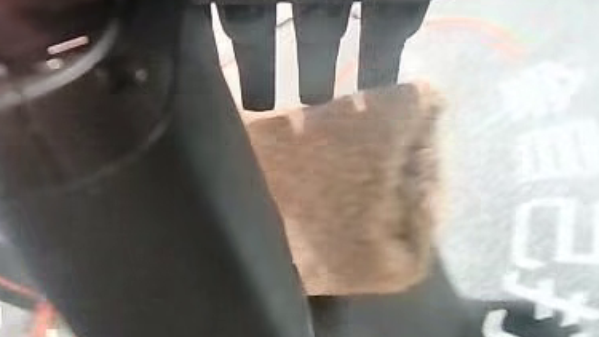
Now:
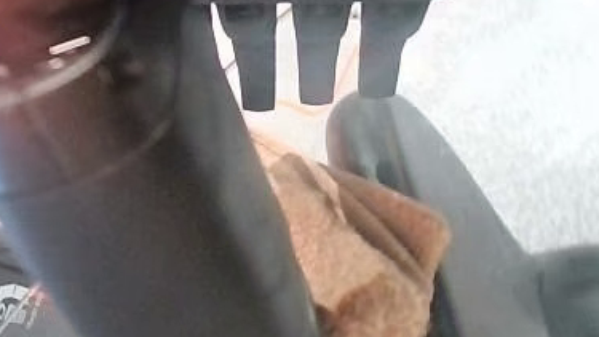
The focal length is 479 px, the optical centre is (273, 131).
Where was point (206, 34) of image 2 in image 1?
on the gripper
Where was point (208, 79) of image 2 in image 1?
on the gripper
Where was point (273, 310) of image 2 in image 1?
on the gripper
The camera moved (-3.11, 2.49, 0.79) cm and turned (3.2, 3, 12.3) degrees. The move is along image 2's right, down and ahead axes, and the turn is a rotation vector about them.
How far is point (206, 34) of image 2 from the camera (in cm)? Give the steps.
Match in image 1: it moves with the camera, so can't triangulate
Depth by eye ≈ 6.4 cm
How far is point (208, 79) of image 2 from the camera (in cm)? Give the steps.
Match in image 1: it moves with the camera, so can't triangulate
Depth by eye ≈ 6.4 cm
